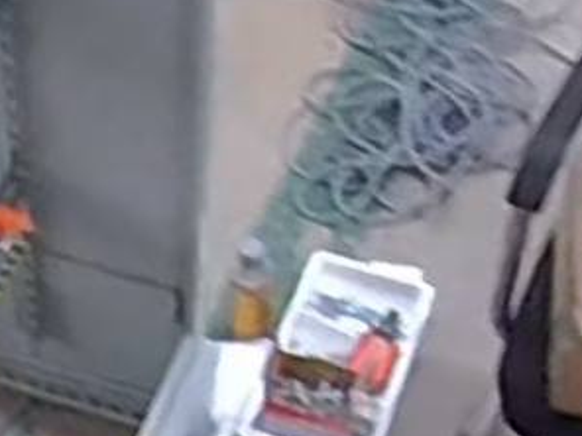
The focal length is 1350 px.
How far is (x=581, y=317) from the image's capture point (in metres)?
1.194

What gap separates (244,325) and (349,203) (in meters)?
0.309

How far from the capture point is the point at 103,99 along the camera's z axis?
1.341m

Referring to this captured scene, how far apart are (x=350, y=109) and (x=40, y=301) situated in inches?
26.99

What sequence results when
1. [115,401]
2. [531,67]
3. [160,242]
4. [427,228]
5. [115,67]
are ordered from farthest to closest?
[531,67], [427,228], [115,401], [160,242], [115,67]

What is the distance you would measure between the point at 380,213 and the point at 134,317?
464mm

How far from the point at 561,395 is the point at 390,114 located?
87.4 centimetres

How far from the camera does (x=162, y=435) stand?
1562 millimetres

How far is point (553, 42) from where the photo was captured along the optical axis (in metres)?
2.229

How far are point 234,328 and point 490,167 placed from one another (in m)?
0.524

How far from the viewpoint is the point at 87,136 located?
4.529 feet

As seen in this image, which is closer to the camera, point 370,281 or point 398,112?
point 370,281

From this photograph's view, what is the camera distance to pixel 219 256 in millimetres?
1695

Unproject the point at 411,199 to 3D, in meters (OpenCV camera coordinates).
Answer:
(0.169, -0.026, 1.912)

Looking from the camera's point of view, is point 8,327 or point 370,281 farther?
point 370,281

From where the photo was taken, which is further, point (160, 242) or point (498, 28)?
point (498, 28)

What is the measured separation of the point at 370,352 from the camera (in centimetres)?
173.5

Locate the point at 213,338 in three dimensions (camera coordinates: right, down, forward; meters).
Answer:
(-0.097, 0.151, 1.681)

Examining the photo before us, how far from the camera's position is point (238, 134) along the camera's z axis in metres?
1.896

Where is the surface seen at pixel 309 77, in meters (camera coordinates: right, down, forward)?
(0.028, -0.214, 2.073)

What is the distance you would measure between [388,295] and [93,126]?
1.901 ft

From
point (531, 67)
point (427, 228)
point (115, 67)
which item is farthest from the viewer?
point (531, 67)

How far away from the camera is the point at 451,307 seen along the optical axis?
5.889 ft
